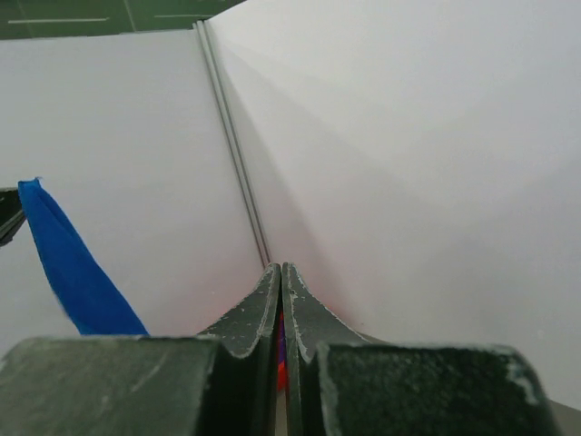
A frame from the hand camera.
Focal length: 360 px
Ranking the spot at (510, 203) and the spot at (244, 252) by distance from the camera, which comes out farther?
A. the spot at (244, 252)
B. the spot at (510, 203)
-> A. the spot at (244, 252)
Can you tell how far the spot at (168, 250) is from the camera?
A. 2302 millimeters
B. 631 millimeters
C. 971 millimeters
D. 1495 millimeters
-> C. 971 millimeters
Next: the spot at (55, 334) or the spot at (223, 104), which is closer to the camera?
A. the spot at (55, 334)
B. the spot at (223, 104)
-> A. the spot at (55, 334)
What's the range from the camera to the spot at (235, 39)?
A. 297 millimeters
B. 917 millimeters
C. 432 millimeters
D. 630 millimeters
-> B. 917 millimeters
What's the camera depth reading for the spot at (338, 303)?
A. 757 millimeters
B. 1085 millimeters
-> B. 1085 millimeters
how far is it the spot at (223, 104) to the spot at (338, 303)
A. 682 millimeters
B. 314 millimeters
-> A. 682 millimeters
